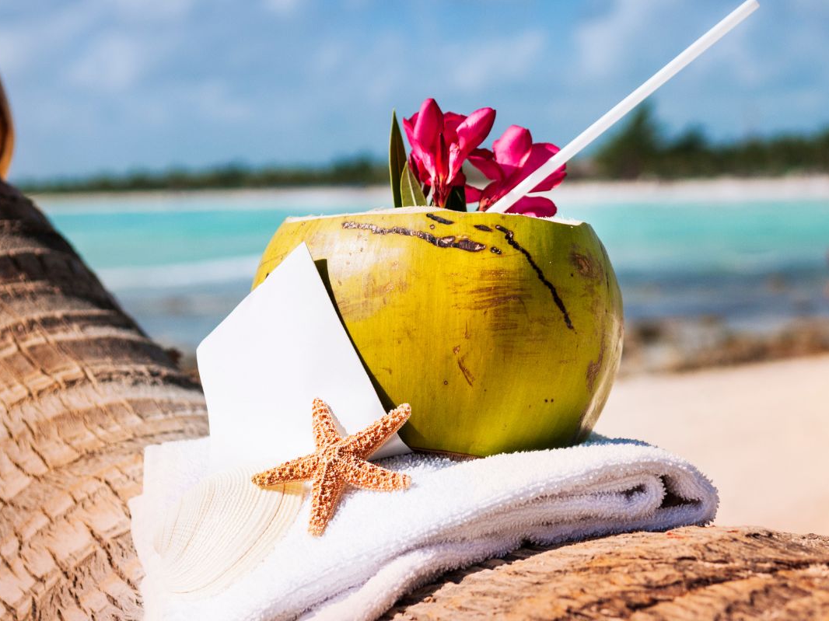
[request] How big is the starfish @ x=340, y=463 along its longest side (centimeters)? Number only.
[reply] 7.3
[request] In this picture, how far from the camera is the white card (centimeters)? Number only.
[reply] 61.3
